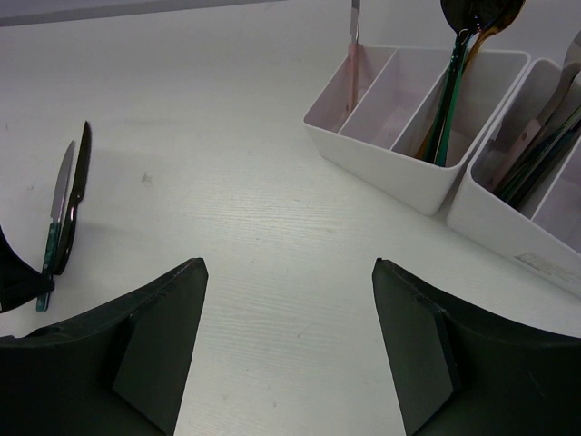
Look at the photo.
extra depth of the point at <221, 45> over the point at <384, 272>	34.1 cm.
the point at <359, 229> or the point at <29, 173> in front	The point at <359, 229>.
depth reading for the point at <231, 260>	39.2 cm.
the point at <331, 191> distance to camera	38.0 cm.
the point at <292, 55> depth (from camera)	43.6 cm.
